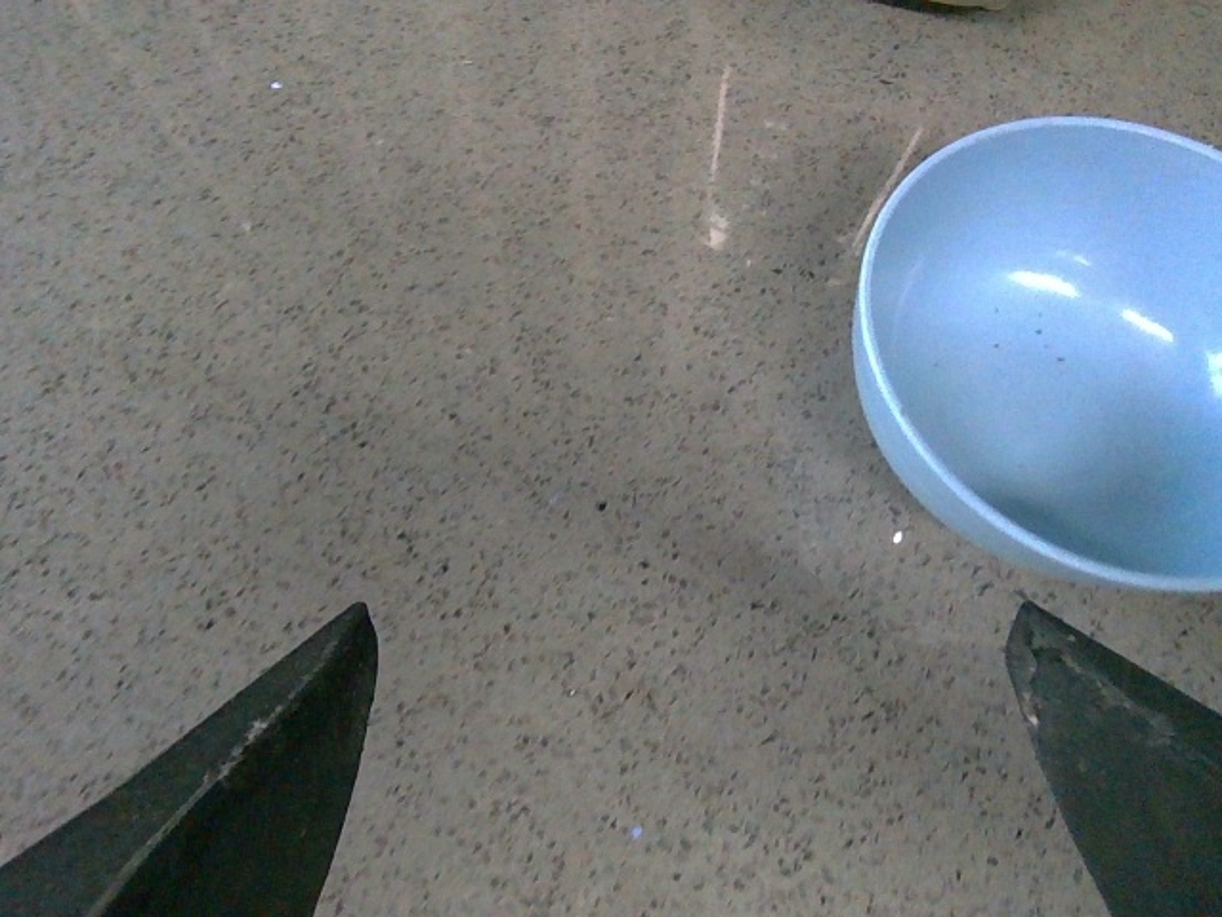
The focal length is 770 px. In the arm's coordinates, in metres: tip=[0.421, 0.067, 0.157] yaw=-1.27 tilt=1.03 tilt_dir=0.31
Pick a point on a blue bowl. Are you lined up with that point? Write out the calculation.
Blue bowl: at (1037, 329)
Spot straight below the gripper: (640, 758)
Gap right in the image: about 0.130 m
Gap up in the image: about 0.133 m
Image right, in the arm's axes = (cos(yaw), sin(yaw)) = (cos(-1.27), sin(-1.27)) = (0.296, -0.955)
Image up, in the arm's axes = (-sin(yaw), cos(yaw)) = (0.955, 0.296)
Move = gap right * image right + gap up * image up = 0.130 * (0.296, -0.955) + 0.133 * (0.955, 0.296) = (0.165, -0.085) m
Goal = tip + move = (0.421, 0.067) + (0.165, -0.085) = (0.586, -0.018) m
Distance to move = sqrt(0.165^2 + (-0.085)^2) = 0.186 m
Lined up (within 0.02 m)? 0.186 >= 0.02, so no
